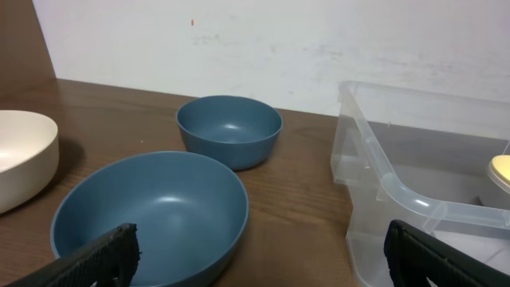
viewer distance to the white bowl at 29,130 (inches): 13.6
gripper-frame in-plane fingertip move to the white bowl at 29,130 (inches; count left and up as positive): (+12.1, -2.5)
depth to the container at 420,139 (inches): 16.5
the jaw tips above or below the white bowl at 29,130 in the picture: below
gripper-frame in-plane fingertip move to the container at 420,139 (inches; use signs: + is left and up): (-10.5, -4.2)
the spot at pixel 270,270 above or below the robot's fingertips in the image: below
